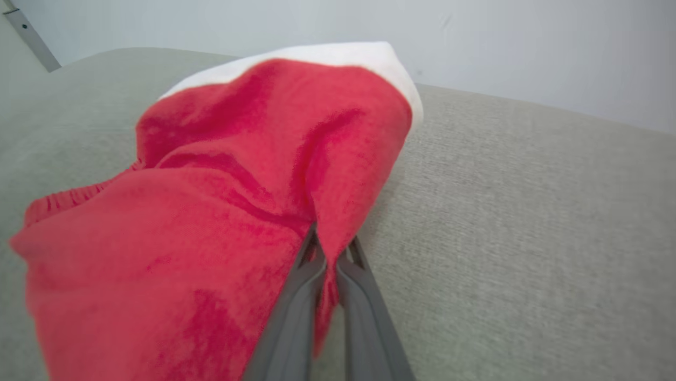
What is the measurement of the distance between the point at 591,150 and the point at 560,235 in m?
0.105

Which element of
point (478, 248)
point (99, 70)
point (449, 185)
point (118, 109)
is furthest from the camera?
point (99, 70)

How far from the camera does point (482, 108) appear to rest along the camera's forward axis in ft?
0.778

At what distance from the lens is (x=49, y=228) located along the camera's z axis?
0.392ft

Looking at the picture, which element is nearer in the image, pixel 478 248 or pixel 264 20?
pixel 478 248

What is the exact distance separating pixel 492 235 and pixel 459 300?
0.043m

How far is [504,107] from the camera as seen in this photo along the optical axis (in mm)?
240

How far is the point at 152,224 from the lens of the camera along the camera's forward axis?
0.117m

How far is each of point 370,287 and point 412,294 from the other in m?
0.057

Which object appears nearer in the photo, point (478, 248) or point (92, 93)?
point (478, 248)

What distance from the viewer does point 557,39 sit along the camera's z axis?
39.0 cm

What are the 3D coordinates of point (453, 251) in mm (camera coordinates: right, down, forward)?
(56, 30, 130)

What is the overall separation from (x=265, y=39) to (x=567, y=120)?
57.8 centimetres

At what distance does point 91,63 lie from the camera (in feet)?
1.173

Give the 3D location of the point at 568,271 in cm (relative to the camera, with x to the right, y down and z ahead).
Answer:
(10.8, 3.8, 12.2)

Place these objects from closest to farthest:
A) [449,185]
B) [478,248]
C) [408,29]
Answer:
[478,248] → [449,185] → [408,29]

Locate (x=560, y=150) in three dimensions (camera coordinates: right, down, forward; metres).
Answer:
(0.160, -0.028, 0.188)

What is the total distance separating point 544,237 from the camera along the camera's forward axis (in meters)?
0.134

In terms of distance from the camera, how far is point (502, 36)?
16.40 inches

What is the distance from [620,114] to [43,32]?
168.1cm

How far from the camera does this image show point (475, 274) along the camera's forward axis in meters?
0.122

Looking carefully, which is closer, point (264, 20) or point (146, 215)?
point (146, 215)

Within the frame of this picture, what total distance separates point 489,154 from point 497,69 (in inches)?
14.49
